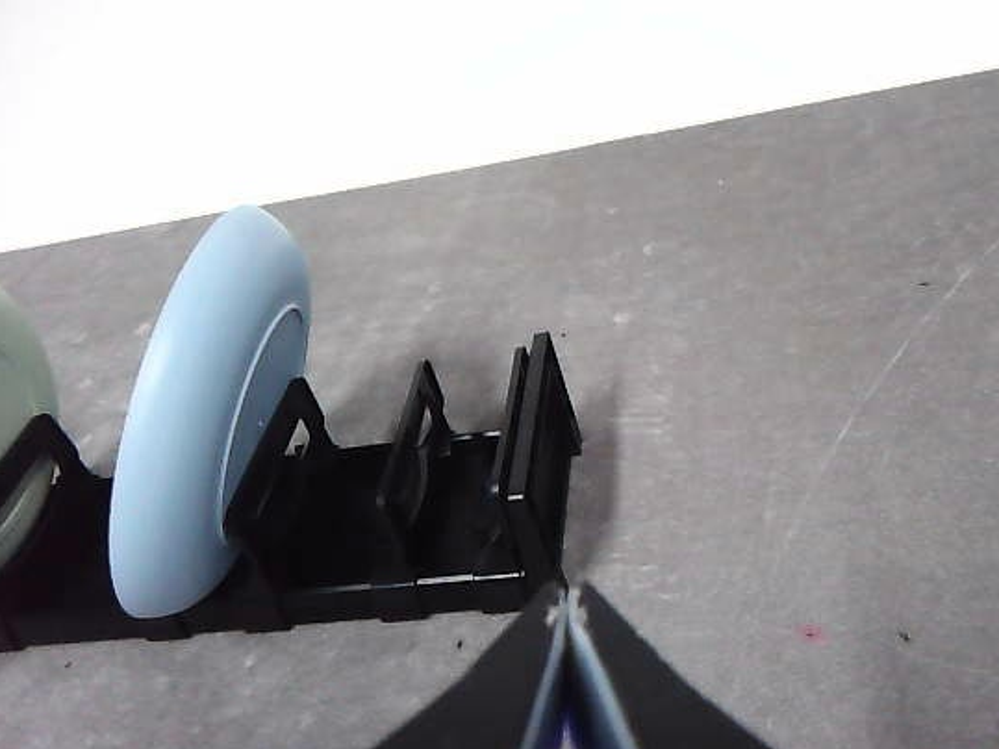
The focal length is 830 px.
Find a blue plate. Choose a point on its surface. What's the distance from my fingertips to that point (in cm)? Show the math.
Where the fingertips would meet: pixel (568, 603), depth ≈ 13.4 cm
Blue plate: pixel (204, 432), depth ≈ 32.9 cm
Forward = object depth - fingertip depth = 32.9 - 13.4 = 19.5 cm
Right of the fingertips ≈ -14.3 cm
Down from the fingertips ≈ -3.0 cm
Total distance = √(forward² + right² + down²) = √(19.5² + (-14.3)² + (-3.0)²) = 24.4 cm
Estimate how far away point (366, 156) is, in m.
0.798
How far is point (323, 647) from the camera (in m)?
0.411
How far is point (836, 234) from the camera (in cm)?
57.1
